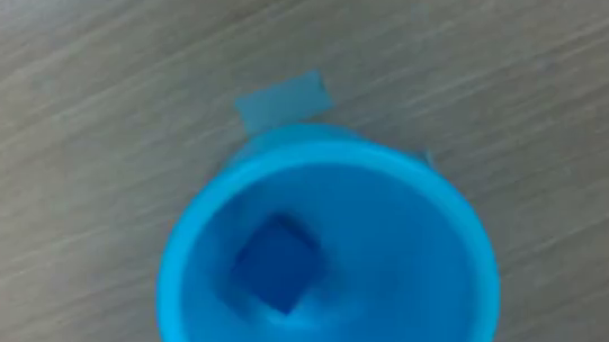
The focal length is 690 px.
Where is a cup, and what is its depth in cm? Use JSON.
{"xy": [184, 246], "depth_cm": 20.1}
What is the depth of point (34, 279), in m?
0.281
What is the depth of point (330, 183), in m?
0.262
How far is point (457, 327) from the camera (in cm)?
21.6
